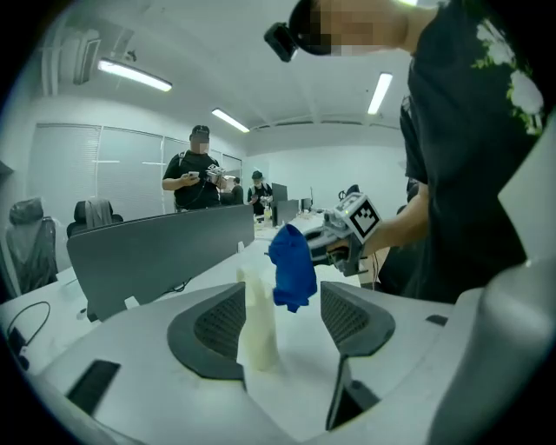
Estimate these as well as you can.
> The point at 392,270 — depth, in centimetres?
Around 58.6 cm.
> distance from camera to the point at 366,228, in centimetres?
I'd say 21.1 cm.
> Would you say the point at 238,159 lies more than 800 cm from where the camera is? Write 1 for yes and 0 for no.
0
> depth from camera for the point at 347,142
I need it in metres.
About 3.174 m.
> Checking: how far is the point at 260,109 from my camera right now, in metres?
Depth: 2.853 m.
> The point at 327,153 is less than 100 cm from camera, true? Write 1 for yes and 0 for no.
0
